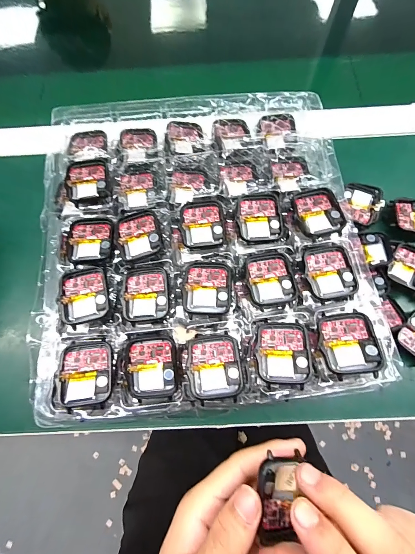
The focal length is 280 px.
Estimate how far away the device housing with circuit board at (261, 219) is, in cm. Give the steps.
Endpoints: (258, 196), (258, 242)
Actual size ≈ 4.0 cm
Size in the image = 242 - 196 = 46 px
Depth = focal length * actual size / size in the image = 280 * 4.0 / 46 = 24.3 cm
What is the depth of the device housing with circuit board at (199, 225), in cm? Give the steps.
Endpoints: (202, 202), (202, 248)
Actual size ≈ 4.0 cm
Size in the image = 248 - 202 = 46 px
Depth = focal length * actual size / size in the image = 280 * 4.0 / 46 = 24.3 cm
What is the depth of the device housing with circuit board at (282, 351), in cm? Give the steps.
Endpoints: (282, 324), (282, 384)
Actual size ≈ 4.3 cm
Size in the image = 384 - 324 = 60 px
Depth = focal length * actual size / size in the image = 280 * 4.3 / 60 = 20.1 cm
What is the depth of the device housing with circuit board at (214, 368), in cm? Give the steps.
Endpoints: (213, 337), (213, 400)
Actual size ≈ 4.6 cm
Size in the image = 400 - 337 = 63 px
Depth = focal length * actual size / size in the image = 280 * 4.6 / 63 = 20.4 cm
